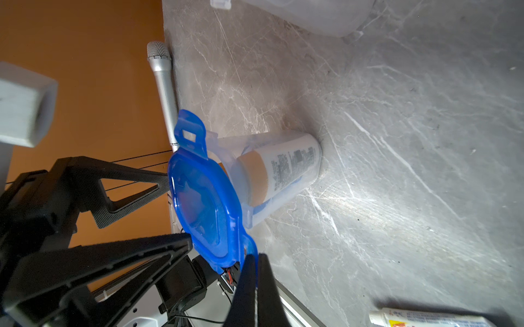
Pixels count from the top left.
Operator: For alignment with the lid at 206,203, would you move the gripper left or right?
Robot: left
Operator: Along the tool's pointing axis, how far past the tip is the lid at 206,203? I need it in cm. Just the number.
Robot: 3.8
